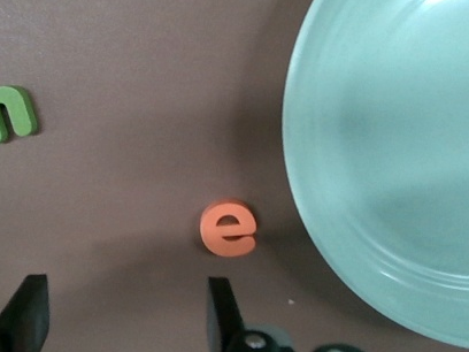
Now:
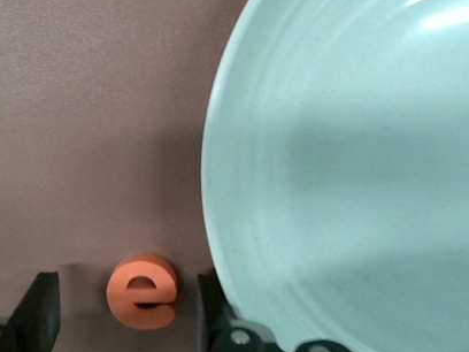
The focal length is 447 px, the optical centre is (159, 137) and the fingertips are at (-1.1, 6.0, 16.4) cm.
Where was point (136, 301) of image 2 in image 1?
[224, 235]
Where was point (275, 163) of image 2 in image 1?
[329, 121]
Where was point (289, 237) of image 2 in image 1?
[341, 178]
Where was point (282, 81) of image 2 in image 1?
[333, 56]
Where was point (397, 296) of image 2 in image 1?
[424, 218]
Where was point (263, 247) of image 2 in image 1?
[324, 187]
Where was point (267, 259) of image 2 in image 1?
[325, 195]
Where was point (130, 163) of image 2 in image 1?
[213, 128]
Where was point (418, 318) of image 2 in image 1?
[441, 234]
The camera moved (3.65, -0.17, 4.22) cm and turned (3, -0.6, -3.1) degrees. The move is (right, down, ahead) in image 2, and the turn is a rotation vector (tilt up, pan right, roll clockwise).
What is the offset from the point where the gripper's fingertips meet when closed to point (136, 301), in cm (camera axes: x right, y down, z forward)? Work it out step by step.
In image 1: (224, 235)
Lens distortion: small
Without the rotation = (224, 235) rotated by (-3, 0.6, 3.1) degrees = (224, 264)
Shift in x = 224 - 136 = 88 px
Pixels from centre = 224 - 159 = 65 px
Depth = (focal length * move right - pixels from centre * move ahead) / shift = (447 * 3.65 - 65 * 4.22) / 88 = (1631.55 - 274.3) / 88 = 1357.25 / 88 = 15.4 cm
Right of the camera = (x - centre x) * depth / focal length = (136 - 159) * 15.4 / 447 = -0.8 cm
Down from the camera = (y - centre y) * depth / focal length = (301 - 137) * 15.4 / 447 = 5.7 cm
Offset = (right, down, depth) - fingertips = (-0.8, 5.7, 15.4) - (-1.1, 6.0, 16.4) = (0.3, -0.3, -1.0) cm
Between the fingers? yes
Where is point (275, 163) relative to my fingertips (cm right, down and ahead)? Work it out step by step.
In image 1: (329, 121)
Lens distortion: small
Without the rotation = (329, 121) rotated by (-3, 0.6, 3.1) degrees = (334, 154)
Shift in x = 334 - 275 = 59 px
Pixels from centre = 334 - 159 = 175 px
Depth = (focal length * move right - pixels from centre * move ahead) / shift = (447 * 3.65 - 175 * 4.22) / 59 = (1631.55 - 738.5) / 59 = 893.05 / 59 = 15.1 cm
Right of the camera = (x - centre x) * depth / focal length = (275 - 159) * 15.1 / 447 = 3.9 cm
Down from the camera = (y - centre y) * depth / focal length = (163 - 137) * 15.1 / 447 = 0.9 cm
Offset = (right, down, depth) - fingertips = (3.9, 0.9, 15.1) - (-1.1, 6.0, 16.4) = (5.0, -5.1, -1.3) cm
Between the fingers? no
